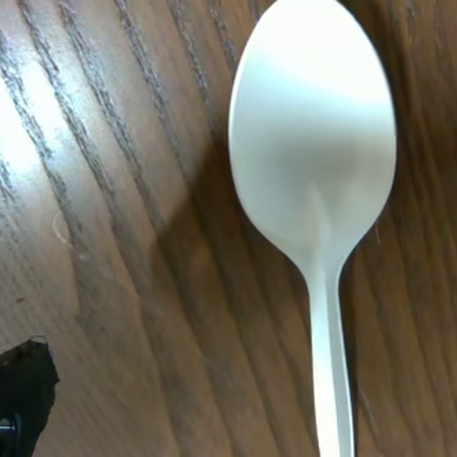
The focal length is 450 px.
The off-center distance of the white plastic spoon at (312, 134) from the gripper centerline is 1.3 centimetres right.
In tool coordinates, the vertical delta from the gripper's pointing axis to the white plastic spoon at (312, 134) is 4.2 centimetres up.
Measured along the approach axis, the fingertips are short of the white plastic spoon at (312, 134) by 2.9 centimetres.
